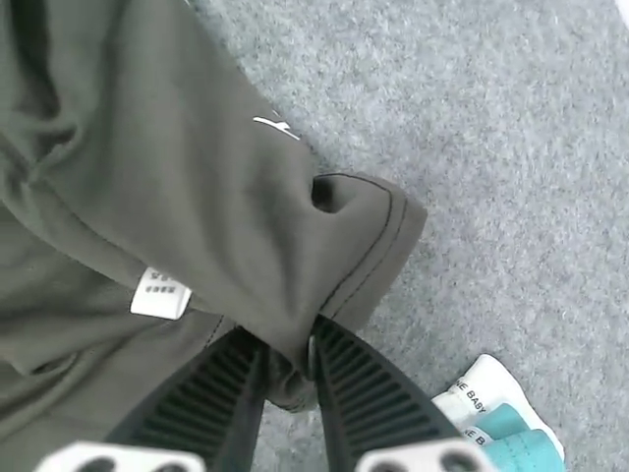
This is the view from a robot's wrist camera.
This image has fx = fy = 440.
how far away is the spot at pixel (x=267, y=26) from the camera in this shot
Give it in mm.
186 mm

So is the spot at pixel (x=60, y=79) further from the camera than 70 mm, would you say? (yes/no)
yes

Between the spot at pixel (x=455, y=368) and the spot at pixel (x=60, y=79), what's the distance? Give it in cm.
21.2 cm

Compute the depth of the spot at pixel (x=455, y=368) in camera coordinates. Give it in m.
0.229 m

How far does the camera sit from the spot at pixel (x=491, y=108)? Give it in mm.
232 mm

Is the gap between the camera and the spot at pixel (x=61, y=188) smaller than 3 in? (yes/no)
no

